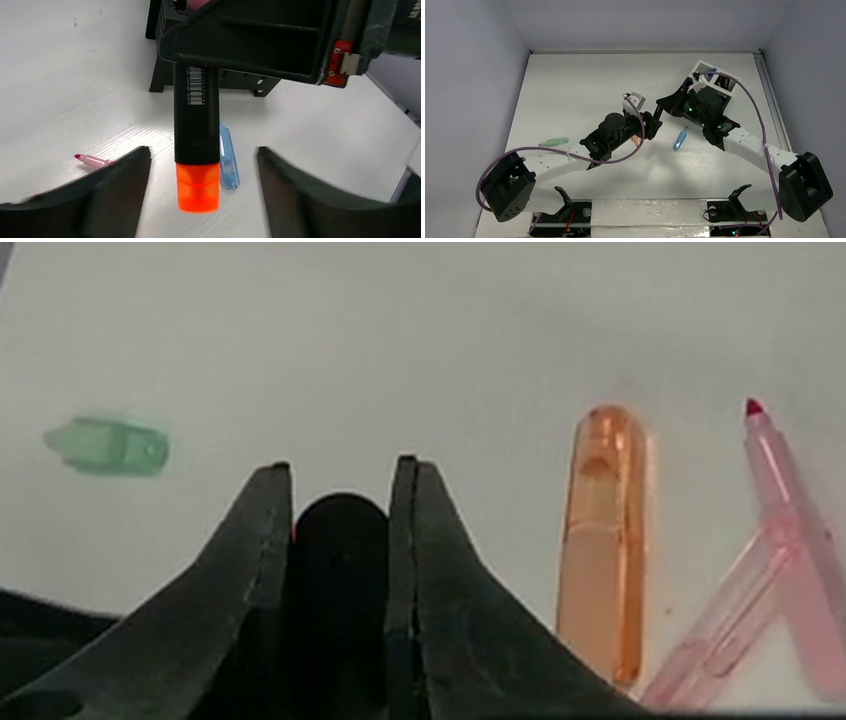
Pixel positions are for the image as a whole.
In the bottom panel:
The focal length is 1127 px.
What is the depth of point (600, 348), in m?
0.369
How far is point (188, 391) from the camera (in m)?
0.535
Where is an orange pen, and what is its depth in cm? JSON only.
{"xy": [606, 539], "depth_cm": 33.8}
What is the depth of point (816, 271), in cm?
32.1
